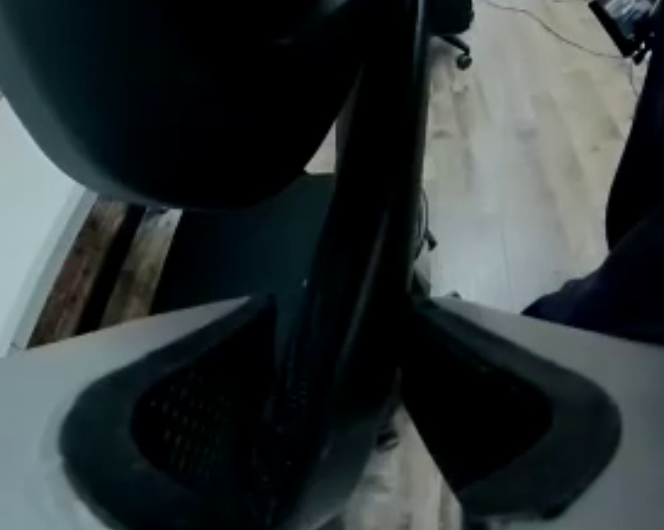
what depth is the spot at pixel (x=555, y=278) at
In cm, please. 101.2 centimetres
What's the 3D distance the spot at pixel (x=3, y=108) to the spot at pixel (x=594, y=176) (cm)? 181.0 centimetres
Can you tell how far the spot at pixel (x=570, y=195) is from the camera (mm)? 1066 millimetres
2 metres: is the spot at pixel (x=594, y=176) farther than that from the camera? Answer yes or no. no
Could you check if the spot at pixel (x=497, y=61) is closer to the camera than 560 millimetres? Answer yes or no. no
